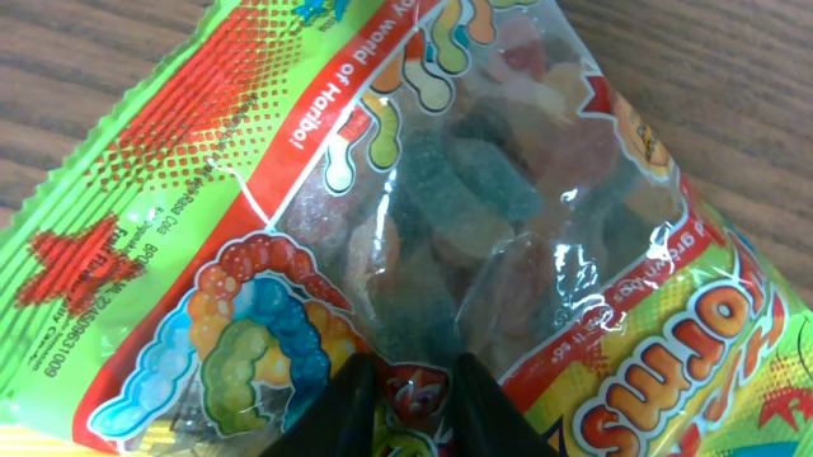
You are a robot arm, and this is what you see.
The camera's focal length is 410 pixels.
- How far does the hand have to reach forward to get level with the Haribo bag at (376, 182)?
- 0.015 meters
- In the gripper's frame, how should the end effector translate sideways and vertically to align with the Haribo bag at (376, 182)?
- 0.006 meters left / 0.042 meters up
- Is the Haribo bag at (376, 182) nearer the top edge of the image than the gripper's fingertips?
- yes
